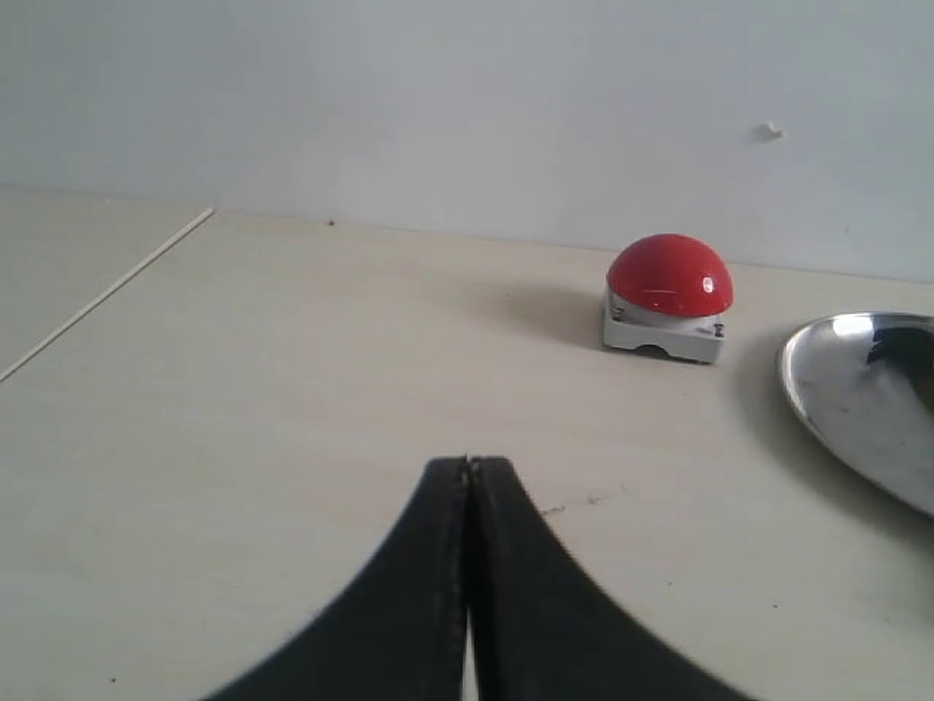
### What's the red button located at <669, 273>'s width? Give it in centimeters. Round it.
around 9 centimeters

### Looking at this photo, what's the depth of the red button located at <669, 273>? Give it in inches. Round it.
around 20 inches

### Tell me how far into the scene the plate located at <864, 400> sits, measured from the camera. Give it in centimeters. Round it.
around 49 centimeters

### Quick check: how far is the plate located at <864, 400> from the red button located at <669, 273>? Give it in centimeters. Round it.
around 15 centimeters

